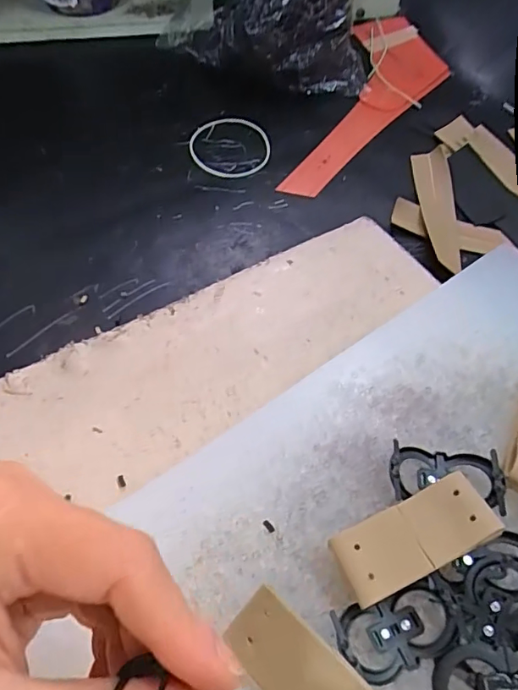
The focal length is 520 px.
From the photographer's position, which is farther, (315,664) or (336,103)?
(336,103)

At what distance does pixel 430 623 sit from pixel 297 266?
213 millimetres

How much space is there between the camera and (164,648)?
0.121m

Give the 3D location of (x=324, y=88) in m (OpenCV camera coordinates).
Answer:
(0.062, -0.243, 0.488)

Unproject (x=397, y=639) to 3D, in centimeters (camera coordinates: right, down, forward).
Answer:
(5.2, 11.1, 19.4)

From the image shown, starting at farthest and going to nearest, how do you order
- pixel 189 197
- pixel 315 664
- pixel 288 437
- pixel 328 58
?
pixel 328 58
pixel 189 197
pixel 288 437
pixel 315 664

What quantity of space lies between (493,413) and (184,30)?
501 millimetres

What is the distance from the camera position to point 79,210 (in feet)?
1.325

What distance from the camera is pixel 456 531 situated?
199 mm

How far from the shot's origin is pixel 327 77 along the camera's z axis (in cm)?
48.2

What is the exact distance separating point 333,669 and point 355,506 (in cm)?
6.4

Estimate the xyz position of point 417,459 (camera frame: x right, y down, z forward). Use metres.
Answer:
(0.072, 0.052, 0.235)

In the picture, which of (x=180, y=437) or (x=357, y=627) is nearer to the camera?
(x=357, y=627)

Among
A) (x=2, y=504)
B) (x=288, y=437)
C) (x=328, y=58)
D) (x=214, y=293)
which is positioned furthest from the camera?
(x=328, y=58)

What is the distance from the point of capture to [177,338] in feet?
0.972

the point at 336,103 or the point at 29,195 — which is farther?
the point at 336,103

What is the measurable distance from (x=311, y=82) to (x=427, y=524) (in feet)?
1.379

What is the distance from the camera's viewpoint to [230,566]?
20.9 centimetres

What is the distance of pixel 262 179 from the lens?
41.9cm

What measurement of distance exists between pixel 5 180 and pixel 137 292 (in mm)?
187

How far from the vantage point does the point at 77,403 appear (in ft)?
0.888

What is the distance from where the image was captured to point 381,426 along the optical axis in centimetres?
24.8

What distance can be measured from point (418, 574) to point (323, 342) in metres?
0.139
